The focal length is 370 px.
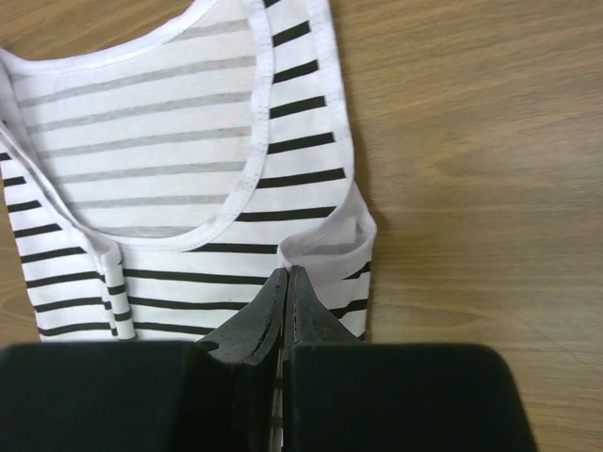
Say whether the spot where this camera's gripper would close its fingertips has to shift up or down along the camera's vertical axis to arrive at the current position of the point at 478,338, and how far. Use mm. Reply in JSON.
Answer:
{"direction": "down", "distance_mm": 33}

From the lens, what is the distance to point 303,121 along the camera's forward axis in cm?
18.6

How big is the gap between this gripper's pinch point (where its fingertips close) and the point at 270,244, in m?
0.06

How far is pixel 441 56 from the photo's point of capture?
0.16 m

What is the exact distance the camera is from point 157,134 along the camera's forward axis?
0.22 metres

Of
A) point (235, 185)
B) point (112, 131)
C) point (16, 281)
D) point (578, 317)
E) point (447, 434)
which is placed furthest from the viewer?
point (16, 281)

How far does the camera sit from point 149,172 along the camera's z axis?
0.22 m

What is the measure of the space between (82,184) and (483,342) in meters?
0.26

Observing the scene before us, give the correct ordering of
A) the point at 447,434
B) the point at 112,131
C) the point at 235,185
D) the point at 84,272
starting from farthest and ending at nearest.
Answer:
the point at 84,272 > the point at 112,131 > the point at 235,185 > the point at 447,434

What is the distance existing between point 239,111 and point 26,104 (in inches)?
6.53

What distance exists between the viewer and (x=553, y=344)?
6.49 inches

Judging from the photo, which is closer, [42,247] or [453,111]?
[453,111]

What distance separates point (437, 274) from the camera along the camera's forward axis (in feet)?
0.58

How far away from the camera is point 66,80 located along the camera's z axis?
0.24m

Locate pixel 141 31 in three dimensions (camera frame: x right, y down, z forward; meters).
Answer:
(-0.094, -0.115, 0.214)

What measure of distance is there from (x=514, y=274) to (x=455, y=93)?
0.09 m

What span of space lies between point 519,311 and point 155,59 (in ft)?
0.75

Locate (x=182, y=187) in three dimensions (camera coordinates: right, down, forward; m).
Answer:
(-0.070, -0.024, 0.217)

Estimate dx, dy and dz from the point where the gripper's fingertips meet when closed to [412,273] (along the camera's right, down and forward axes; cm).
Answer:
(5.8, 0.3, 3.3)

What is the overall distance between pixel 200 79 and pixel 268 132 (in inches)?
1.99

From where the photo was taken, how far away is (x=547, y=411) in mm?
170

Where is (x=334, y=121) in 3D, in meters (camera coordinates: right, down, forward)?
(0.015, -0.052, 0.181)

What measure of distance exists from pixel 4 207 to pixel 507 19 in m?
0.35

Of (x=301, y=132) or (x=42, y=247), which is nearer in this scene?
(x=301, y=132)

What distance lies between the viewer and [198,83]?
203 millimetres

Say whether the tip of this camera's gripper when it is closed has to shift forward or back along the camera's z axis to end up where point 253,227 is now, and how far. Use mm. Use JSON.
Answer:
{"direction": "forward", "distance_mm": 56}

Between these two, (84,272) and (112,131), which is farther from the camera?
(84,272)
